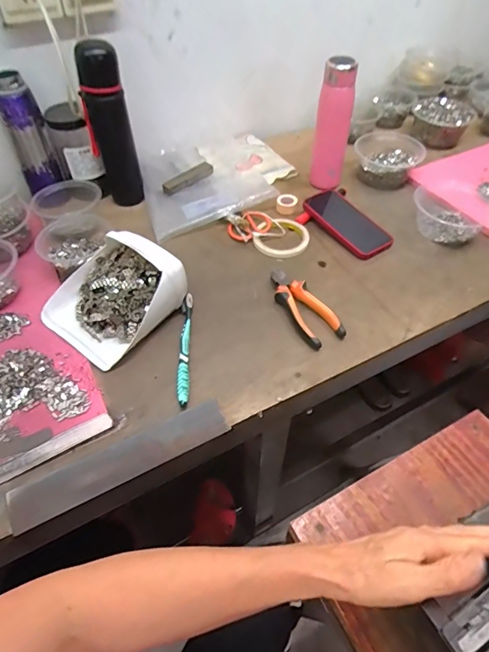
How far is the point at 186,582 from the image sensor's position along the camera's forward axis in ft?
1.05

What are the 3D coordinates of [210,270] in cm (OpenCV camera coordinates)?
(-5.6, -9.0, 66.6)

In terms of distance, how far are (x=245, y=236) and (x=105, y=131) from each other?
0.30m

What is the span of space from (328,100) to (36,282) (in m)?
0.57

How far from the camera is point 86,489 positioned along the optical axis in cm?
44.5

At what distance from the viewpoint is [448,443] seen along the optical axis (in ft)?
1.72

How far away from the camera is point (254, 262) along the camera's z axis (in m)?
0.69

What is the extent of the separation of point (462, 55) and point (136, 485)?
1.26m

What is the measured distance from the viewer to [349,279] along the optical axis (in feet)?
2.19

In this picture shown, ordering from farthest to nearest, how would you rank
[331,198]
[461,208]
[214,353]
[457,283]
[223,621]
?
[331,198] → [461,208] → [457,283] → [214,353] → [223,621]

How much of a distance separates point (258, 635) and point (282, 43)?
1020 millimetres

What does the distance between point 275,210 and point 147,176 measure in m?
0.25

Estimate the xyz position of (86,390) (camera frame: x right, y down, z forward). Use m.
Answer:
(-0.199, 0.081, 0.515)

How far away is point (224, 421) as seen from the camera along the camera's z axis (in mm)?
501

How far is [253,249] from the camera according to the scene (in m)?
0.71

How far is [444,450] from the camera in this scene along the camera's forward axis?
51.8 cm

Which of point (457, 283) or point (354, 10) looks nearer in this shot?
point (457, 283)

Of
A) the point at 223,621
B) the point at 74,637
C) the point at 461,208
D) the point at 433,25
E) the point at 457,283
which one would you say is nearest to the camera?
the point at 74,637

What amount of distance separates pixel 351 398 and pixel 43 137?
101.4 centimetres

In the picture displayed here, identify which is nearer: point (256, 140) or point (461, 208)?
point (461, 208)

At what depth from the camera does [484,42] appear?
1.07 m

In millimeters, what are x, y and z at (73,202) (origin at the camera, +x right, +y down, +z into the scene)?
(-324, -234, 776)

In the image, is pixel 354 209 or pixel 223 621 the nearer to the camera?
pixel 223 621
